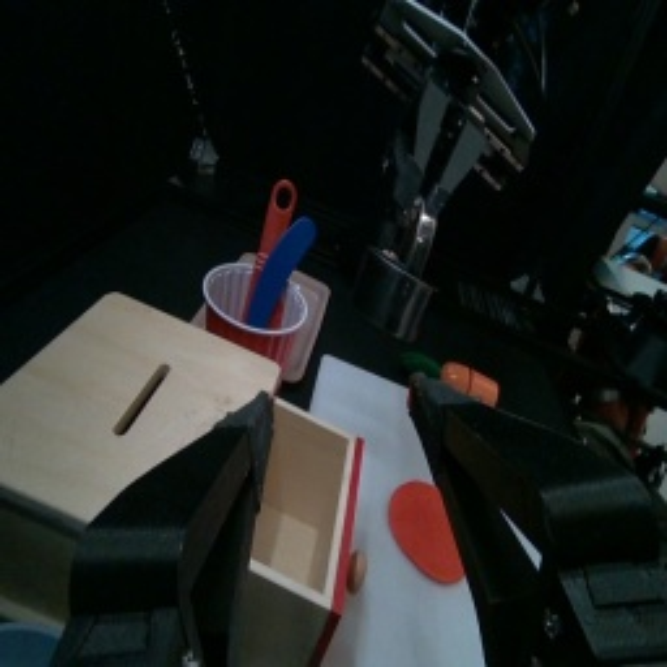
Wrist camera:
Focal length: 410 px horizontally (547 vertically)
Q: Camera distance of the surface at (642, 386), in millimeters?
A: 699
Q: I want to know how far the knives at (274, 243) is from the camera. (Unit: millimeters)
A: 393
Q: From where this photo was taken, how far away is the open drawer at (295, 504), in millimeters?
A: 317
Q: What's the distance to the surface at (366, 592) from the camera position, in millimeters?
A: 318
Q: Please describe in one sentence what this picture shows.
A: The picture shows a dark tabletop seen between two black gripper fingers, with a light wooden box whose drawer is open, a cup holding utensils, a white board with a flat red piece on it, and a metal container.
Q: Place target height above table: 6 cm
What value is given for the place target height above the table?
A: The place target height above the table is 6 cm.
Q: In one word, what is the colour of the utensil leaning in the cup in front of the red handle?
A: Blue
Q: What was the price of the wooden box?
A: The photo cannot tell.
